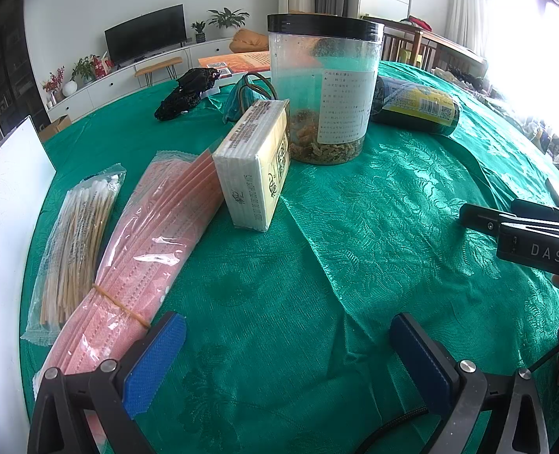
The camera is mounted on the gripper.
How far do you reckon the spot @ (256, 163) is from the green tablecloth @ (362, 218)? Measure in centimetres.
Roughly 8.0cm.
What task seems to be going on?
A gripper seems to be reaching over a cluttered table, perhaps to pick up an item.
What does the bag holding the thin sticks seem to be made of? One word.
Plastic
Find the depth of pixel (245, 398). Measure in centimetres.
Roughly 8.5cm.
Is the camera closer to the spot @ (256, 163) than to the green tablecloth @ (362, 218)?
Yes.
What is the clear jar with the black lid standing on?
The green-covered table
